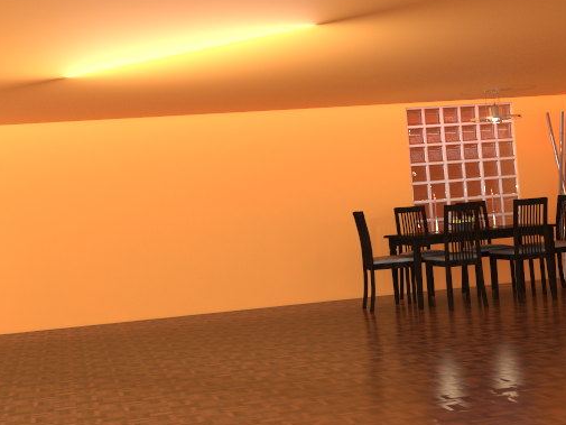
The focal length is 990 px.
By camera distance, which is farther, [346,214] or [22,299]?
[346,214]

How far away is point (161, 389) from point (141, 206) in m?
3.75

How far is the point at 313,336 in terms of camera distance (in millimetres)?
6669

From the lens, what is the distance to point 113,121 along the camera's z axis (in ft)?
28.3

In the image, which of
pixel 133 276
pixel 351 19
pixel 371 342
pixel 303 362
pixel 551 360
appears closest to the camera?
pixel 351 19

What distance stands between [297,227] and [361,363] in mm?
3654

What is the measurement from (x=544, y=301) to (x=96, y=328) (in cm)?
363

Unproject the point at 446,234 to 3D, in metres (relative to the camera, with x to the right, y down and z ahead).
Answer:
(1.25, 0.17, 7.56)

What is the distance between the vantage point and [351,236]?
29.8ft

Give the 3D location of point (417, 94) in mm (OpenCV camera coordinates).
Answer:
(1104, -966, 8110)

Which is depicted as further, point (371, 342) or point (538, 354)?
point (371, 342)

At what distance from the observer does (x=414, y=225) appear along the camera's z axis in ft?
28.5

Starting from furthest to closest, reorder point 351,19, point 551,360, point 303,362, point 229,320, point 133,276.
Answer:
1. point 133,276
2. point 229,320
3. point 303,362
4. point 551,360
5. point 351,19

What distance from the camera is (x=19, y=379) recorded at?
230 inches

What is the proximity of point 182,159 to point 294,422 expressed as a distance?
495 cm

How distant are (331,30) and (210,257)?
169 inches

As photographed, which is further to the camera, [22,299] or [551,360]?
[22,299]

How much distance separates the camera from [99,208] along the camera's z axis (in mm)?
8605

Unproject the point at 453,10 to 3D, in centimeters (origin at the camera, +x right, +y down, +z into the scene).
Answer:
(78, -92, 451)

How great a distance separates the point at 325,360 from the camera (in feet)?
18.5

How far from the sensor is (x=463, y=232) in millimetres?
7793

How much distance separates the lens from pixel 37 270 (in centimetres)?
849

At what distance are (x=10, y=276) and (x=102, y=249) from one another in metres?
0.79
